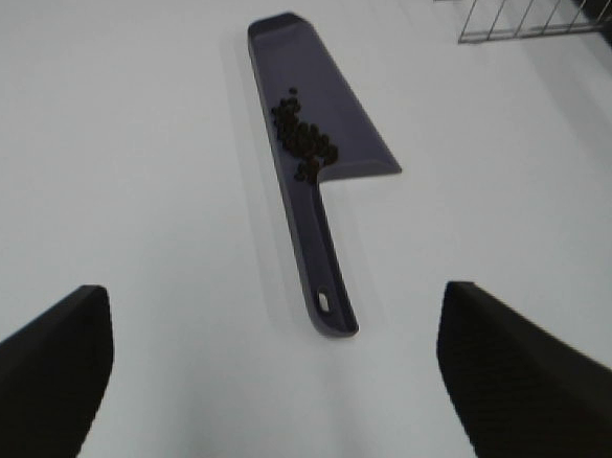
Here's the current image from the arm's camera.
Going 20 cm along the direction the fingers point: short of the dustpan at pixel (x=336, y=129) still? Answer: Yes
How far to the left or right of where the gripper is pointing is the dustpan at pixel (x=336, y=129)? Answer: 6.5 cm right
